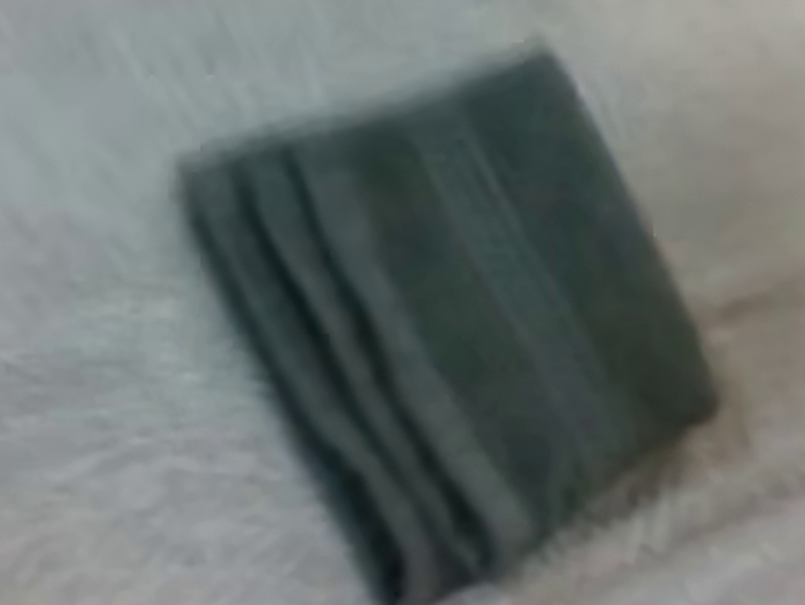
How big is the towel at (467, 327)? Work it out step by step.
True size ≈ 13.2 cm
Endpoints: (361, 116), (564, 521)
Apparent size = √((564 - 361)² + (521 - 116)²) = 453 px
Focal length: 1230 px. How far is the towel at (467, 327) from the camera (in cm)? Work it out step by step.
Depth = focal length × true size / apparent size = 1230 × 13.2 / 453 = 35.8 cm
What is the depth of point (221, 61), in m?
0.34
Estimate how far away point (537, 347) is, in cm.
37.1
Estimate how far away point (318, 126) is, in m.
0.35
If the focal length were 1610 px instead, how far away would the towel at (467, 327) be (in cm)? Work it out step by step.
Depth = focal length × true size / apparent size = 1610 × 13.2 / 453 = 46.9 cm
